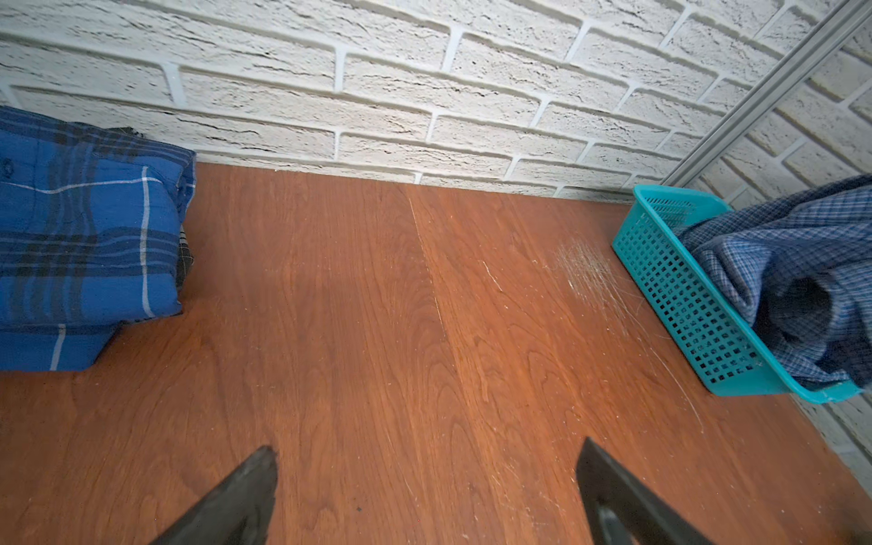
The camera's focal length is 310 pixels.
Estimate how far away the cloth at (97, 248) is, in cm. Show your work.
Real size ≈ 18.4 cm
Opposite edges: (97, 127), (97, 354)
Apparent size = 354 − 127 = 227 px
Depth = focal length × real size ÷ apparent size = 310 × 18.4 ÷ 227 = 25.1 cm
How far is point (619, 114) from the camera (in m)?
0.533
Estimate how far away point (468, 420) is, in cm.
32.4
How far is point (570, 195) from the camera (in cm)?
65.6
